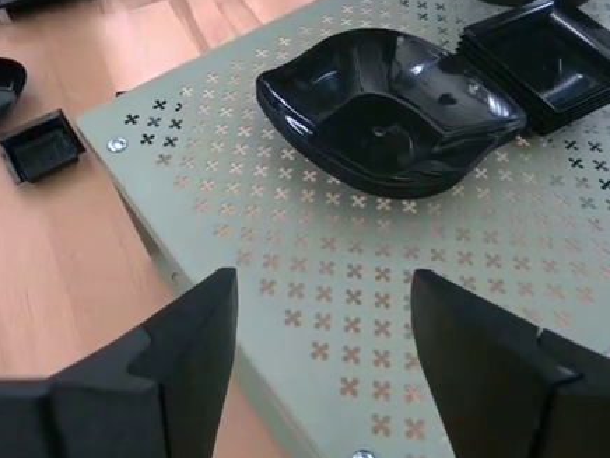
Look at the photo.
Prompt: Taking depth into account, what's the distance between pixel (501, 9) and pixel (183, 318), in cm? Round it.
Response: 29 cm

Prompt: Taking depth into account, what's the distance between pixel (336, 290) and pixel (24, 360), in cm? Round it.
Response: 25 cm

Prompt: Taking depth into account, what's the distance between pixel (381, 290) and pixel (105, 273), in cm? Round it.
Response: 24 cm

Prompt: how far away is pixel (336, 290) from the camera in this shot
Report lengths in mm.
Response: 179 mm

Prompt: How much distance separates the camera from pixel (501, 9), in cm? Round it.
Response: 28 cm

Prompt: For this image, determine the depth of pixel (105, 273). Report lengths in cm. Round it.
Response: 34 cm

